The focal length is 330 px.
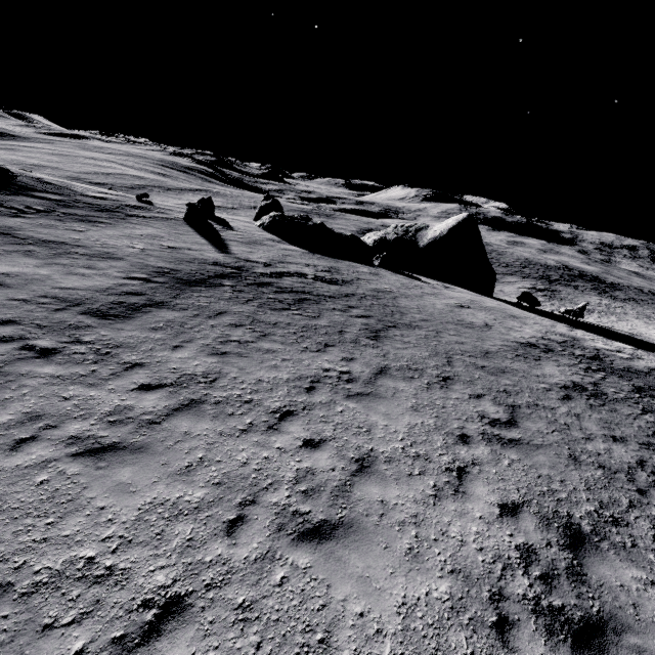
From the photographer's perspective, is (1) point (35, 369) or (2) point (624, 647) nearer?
(2) point (624, 647)

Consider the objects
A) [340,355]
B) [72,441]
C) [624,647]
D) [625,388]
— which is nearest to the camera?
[624,647]

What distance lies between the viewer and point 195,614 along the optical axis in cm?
409

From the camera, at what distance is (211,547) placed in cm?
484

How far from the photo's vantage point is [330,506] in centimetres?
582

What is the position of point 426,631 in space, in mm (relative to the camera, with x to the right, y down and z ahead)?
(1321, 4071, 4379)

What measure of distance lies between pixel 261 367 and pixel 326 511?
15.2ft

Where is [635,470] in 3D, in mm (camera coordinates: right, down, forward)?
(7916, 3675, 8430)

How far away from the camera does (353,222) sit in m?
77.0

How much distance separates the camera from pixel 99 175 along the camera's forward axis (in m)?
72.2

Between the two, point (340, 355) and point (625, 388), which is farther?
point (625, 388)

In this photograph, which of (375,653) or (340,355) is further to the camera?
(340,355)

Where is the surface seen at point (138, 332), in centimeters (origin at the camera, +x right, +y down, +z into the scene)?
(-570, 14, 988)

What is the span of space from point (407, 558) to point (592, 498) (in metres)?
4.95

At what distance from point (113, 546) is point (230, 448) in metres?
2.33

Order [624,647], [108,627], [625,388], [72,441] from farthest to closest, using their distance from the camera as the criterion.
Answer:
1. [625,388]
2. [72,441]
3. [624,647]
4. [108,627]

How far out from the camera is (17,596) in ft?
12.9

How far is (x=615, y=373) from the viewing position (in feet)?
47.1

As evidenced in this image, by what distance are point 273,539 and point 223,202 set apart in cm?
7669

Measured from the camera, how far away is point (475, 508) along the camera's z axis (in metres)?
6.39

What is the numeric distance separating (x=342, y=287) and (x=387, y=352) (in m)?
6.75

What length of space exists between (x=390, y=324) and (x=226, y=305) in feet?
22.5

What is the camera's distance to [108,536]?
4699 mm
